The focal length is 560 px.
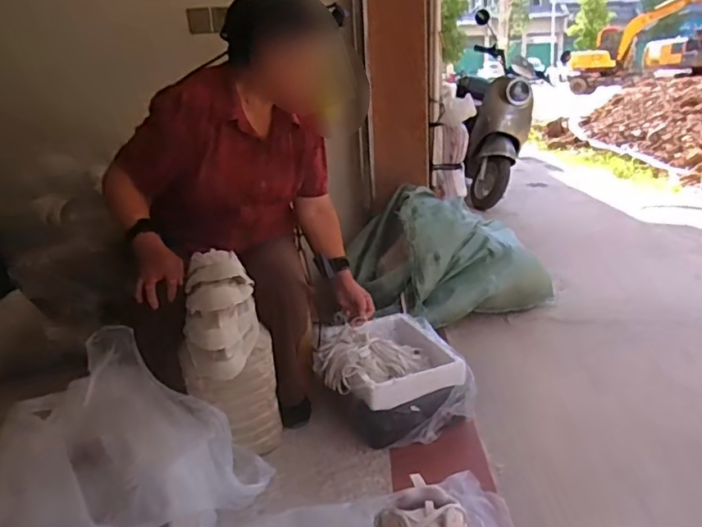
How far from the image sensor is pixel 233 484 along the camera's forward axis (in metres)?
1.01

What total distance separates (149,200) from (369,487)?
0.78m

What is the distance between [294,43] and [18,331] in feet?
3.67

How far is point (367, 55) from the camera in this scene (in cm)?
187.8

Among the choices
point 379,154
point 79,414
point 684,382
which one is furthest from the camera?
point 379,154

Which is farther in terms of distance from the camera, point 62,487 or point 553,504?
point 553,504

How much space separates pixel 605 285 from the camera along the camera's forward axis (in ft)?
7.78

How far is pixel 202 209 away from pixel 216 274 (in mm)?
179

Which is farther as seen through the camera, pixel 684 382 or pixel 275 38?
pixel 684 382

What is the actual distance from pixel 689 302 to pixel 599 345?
758 mm

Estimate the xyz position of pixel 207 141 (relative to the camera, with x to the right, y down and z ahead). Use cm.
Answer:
(-30.9, -26.6, 122.5)

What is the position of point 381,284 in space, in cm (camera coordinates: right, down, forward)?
(9.8, 6.3, 174.9)

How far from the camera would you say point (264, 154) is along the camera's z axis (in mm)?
1316

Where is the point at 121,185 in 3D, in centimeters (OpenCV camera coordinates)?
(-49.9, -17.3, 124.8)

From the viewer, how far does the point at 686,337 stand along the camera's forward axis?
72.60 inches

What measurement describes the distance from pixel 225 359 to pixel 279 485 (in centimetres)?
30.9

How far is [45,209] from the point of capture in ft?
5.52

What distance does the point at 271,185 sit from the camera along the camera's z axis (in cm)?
133.2

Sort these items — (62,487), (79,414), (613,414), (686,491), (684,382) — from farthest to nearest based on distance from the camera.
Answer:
(684,382) > (613,414) > (686,491) > (79,414) > (62,487)

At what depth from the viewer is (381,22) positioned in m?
1.86

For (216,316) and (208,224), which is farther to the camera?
(208,224)

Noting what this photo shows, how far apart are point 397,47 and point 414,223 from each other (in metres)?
0.63

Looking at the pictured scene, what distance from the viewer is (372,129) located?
196.5 centimetres
